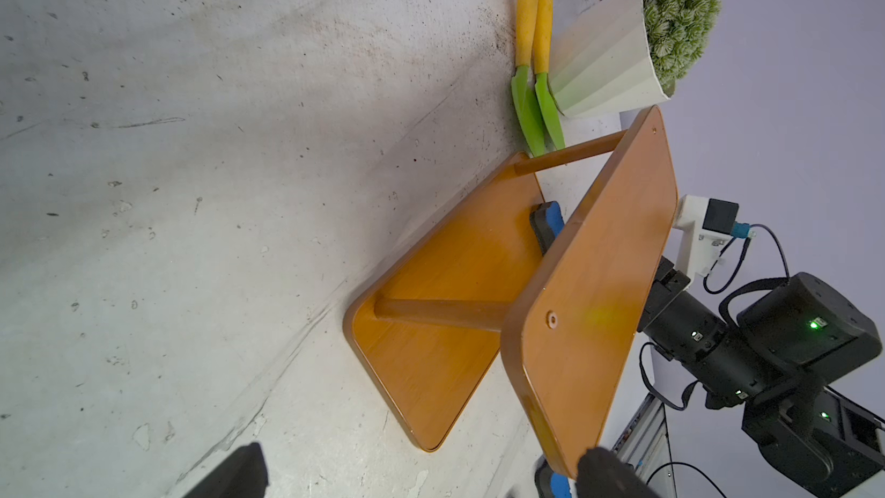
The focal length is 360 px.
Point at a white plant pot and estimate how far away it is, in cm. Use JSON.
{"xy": [601, 64], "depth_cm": 42.7}
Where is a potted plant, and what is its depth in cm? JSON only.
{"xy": [633, 44], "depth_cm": 39.6}
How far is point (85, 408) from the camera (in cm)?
16.5
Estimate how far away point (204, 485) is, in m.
0.077
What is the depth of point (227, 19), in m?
0.218
